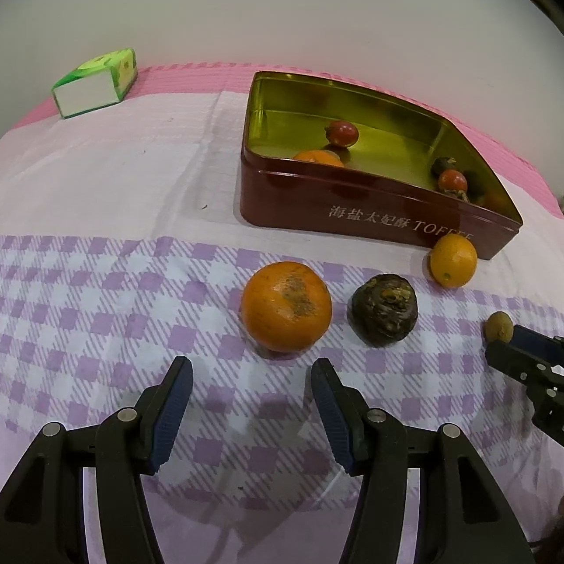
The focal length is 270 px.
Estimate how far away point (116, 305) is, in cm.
13.6
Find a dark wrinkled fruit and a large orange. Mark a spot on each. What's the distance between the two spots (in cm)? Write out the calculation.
Dark wrinkled fruit: at (384, 305), depth ≈ 12.3 cm
Large orange: at (287, 303), depth ≈ 11.0 cm
Difference in the image plane ≈ 5.2 cm
Depth difference = 12.3 − 11.0 = 1.3 cm
Total distance = √(difference in the image plane² + depth difference²) = √(5.2² + 1.3²) = 5.4 cm
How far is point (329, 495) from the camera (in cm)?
9.8
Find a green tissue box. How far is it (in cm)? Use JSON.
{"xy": [78, 95], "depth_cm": 23.0}
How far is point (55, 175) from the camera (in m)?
0.191
